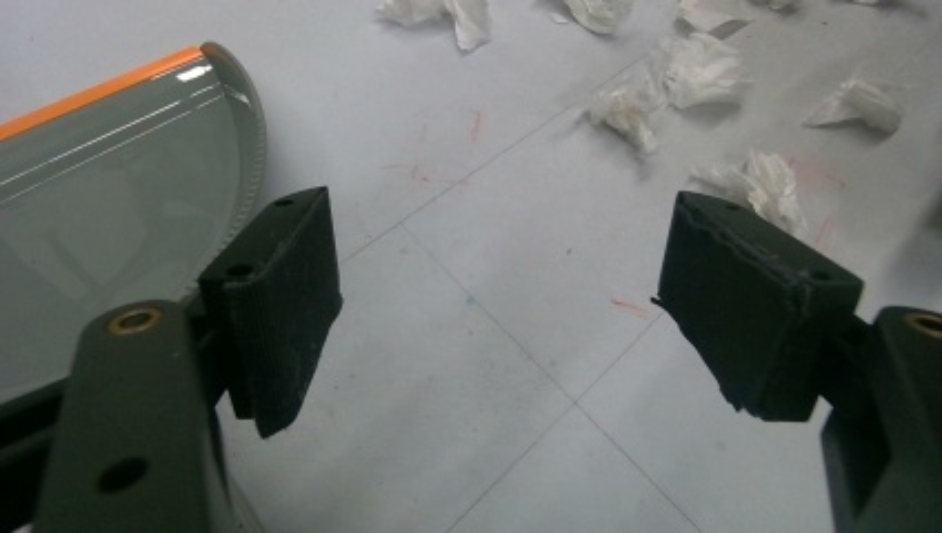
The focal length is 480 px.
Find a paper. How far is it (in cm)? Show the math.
Pixel: (860, 103)
Endpoints: (853, 120), (856, 78)
Apparent size = sqrt((856 - 853)^2 + (120 - 78)^2) = 42 px
True size: about 1.8 cm
Depth = focal length * true size / apparent size = 480 * 1.8 / 42 = 20.6 cm
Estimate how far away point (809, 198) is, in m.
0.203
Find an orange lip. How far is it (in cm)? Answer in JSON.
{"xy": [47, 114], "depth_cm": 20.1}
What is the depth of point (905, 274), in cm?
18.7
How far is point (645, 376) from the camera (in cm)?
16.5
